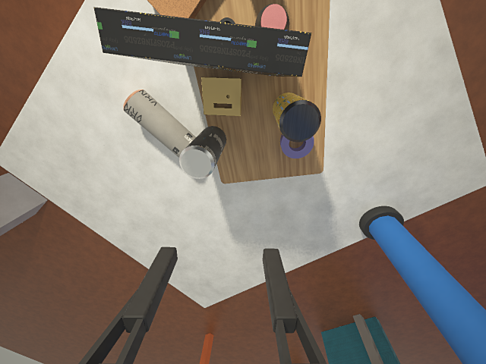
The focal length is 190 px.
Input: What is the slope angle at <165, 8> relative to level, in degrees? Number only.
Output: 0
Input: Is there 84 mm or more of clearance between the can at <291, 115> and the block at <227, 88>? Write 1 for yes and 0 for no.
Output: 0
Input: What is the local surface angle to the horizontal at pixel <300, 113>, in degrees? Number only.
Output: 0
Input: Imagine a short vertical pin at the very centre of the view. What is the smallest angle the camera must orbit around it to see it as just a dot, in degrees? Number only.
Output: 29
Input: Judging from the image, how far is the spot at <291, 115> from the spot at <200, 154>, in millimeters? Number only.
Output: 133
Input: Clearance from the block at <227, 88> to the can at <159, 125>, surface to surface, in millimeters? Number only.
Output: 45
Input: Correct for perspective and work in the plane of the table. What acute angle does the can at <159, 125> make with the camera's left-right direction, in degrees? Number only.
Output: 45
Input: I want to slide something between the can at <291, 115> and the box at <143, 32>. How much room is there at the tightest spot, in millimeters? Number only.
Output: 29
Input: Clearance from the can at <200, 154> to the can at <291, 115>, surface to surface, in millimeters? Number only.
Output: 102
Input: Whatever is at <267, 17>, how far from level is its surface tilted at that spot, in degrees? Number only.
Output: 0
